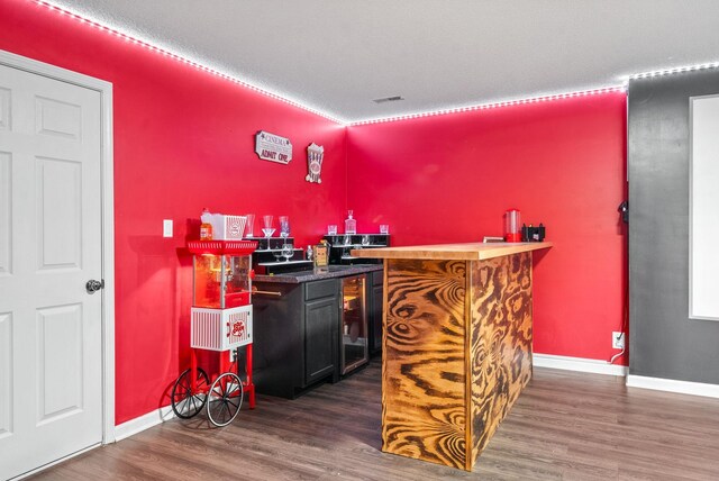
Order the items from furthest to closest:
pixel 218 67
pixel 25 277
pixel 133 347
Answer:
pixel 218 67 > pixel 133 347 > pixel 25 277

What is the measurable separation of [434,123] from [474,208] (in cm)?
105

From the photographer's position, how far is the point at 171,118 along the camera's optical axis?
3.43 metres

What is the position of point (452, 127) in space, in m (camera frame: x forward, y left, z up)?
(5.15, -1.00, 1.22)

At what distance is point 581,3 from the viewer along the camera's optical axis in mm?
2771

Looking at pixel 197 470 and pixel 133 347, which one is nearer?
pixel 197 470

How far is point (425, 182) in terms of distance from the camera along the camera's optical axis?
17.4ft

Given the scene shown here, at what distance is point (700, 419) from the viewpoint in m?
3.35

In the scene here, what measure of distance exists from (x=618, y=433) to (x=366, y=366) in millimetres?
2219

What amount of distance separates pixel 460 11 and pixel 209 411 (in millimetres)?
3040

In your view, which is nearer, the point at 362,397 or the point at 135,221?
the point at 135,221

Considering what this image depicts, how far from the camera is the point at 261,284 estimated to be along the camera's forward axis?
3.87 m

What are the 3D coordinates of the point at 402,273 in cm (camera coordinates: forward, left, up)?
(271, -24, -19)

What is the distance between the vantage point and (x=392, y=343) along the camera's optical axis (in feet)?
8.96

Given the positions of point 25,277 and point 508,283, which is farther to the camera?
point 508,283

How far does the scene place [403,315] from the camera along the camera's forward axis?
270 centimetres

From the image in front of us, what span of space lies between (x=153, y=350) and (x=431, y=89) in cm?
319

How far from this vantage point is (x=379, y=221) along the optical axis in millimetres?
5590

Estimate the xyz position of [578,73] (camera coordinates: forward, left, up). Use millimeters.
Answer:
(4004, -1832, 1398)

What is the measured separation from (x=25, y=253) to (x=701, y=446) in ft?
13.4

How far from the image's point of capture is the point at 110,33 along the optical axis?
3.05m

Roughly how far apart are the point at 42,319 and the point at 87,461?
2.81 ft

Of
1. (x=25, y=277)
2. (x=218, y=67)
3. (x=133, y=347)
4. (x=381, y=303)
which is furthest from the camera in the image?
(x=381, y=303)
